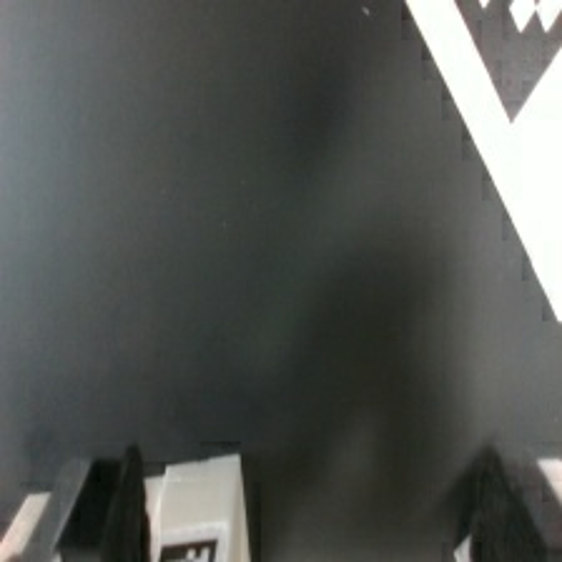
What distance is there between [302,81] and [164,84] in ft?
0.15

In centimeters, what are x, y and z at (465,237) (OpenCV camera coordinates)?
(6.5, -0.8, 14.4)

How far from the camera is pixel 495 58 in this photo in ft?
0.43

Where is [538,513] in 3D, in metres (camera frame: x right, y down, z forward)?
(0.044, 0.023, 0.069)

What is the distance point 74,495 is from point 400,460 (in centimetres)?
12.6

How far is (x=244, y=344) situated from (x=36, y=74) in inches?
3.48

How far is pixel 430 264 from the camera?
5.75 inches

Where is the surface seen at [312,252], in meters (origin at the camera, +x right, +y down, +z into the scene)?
(0.010, -0.005, 0.145)

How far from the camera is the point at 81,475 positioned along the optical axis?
0.07 metres

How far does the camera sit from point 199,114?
0.445 ft

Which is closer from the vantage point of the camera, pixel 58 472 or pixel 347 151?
pixel 347 151

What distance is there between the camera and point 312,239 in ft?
0.47

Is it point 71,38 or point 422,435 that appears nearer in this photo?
point 71,38

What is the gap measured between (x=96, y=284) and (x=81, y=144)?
29mm

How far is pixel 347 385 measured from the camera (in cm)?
15.6

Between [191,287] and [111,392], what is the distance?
0.04 meters

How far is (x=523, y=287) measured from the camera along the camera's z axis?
0.484ft

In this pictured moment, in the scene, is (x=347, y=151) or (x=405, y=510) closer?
(x=347, y=151)

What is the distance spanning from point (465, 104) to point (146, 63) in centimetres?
10.7

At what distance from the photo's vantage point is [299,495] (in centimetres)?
16.6

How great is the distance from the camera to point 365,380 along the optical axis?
156mm
